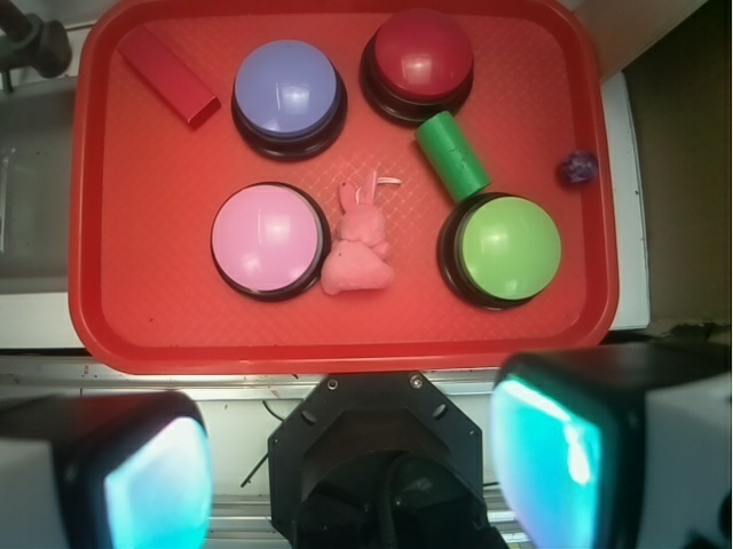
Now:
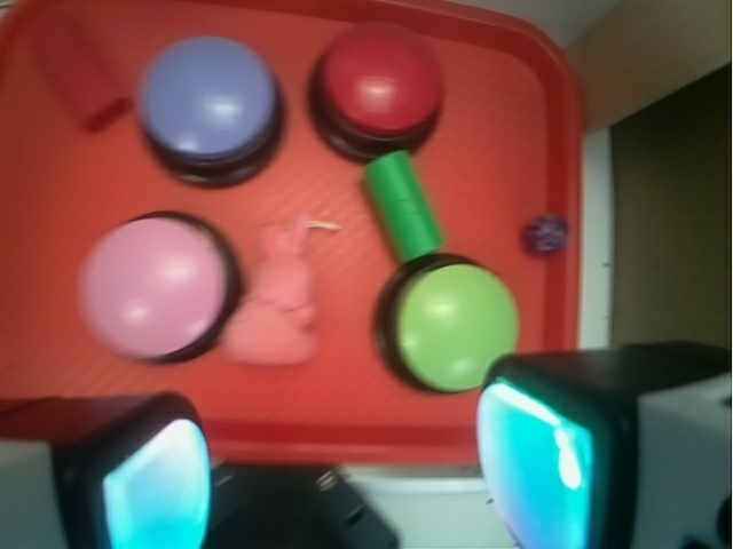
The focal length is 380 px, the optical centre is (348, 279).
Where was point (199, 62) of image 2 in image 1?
[278, 61]
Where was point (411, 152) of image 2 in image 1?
[452, 113]
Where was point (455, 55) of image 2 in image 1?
[479, 27]
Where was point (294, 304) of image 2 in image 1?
[374, 242]
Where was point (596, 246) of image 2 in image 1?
[624, 176]
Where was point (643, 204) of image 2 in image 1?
[659, 132]
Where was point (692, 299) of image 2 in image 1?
[709, 205]
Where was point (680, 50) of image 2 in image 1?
out of view
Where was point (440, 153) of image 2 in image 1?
[477, 111]
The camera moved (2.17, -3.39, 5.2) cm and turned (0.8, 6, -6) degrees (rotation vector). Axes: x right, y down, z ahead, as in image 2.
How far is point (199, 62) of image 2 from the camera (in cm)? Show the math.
Same point in image 1: (278, 61)
Lens distortion: too large to triangulate
Depth ≈ 19.5 cm
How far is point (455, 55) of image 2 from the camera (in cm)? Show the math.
Same point in image 1: (479, 27)
Lens distortion: too large to triangulate
Depth ≈ 25.2 cm
